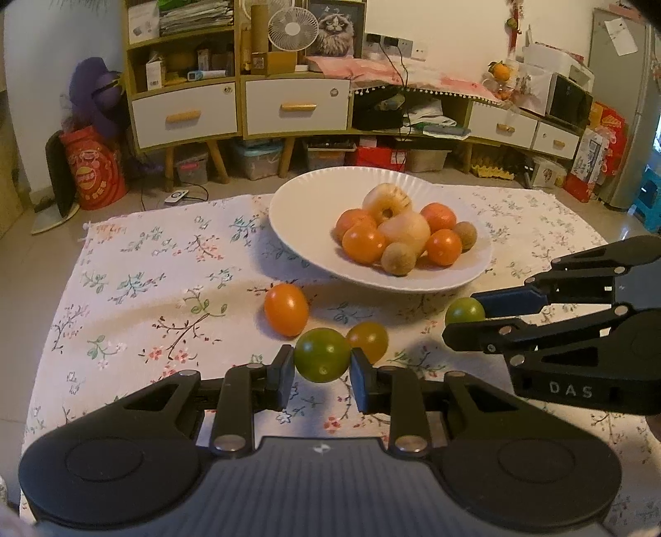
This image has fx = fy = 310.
Looking at this photo, would you say the point at (339, 203) is nearer to the camera than the point at (81, 316)? Yes or no?
Answer: No.
Estimate depth: the point at (294, 64). Roughly is fine.
Answer: 86 cm.
the depth at the point at (234, 292)? Roughly is fine.
Answer: 23 cm.
